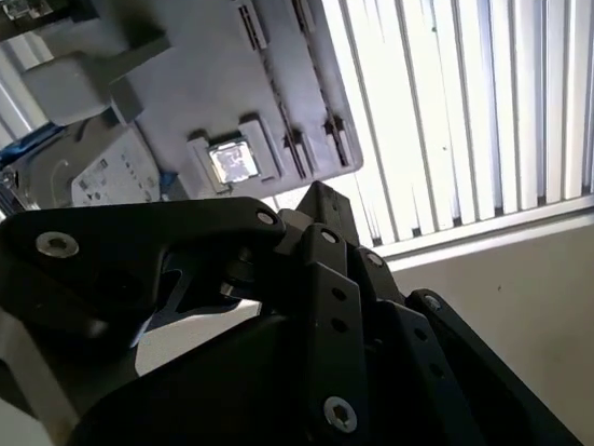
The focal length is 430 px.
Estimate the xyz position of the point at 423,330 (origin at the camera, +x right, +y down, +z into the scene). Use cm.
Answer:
(2.8, 2.4, 9.2)

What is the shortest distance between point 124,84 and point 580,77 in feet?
1.182

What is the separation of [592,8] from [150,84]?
33.9 centimetres

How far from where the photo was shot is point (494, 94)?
1.132ft

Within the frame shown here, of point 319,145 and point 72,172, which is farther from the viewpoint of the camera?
point 319,145

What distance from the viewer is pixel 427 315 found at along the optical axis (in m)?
0.111

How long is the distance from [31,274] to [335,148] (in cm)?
28.9

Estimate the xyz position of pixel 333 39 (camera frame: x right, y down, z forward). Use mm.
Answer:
(28, -140, 325)

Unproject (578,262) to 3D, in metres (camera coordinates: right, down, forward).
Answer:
(0.303, 0.043, 0.449)

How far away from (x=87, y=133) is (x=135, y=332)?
10.06 inches

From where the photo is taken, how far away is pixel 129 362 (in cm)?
7.5

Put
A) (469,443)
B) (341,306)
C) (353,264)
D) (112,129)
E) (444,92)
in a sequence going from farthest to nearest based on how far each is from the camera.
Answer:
(444,92)
(112,129)
(353,264)
(341,306)
(469,443)

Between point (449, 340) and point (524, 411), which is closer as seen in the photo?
point (524, 411)

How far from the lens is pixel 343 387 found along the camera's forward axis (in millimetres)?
69

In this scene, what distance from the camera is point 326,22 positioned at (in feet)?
1.029

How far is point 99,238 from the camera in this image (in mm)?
80

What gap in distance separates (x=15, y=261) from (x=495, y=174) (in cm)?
39.3

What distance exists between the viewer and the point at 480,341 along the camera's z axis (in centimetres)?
10.5

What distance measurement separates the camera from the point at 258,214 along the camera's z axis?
114 millimetres

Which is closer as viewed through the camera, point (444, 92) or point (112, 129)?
point (112, 129)

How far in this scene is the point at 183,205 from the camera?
10.1cm

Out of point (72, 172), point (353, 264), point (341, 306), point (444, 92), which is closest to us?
point (341, 306)

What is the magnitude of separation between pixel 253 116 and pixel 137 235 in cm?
27.8
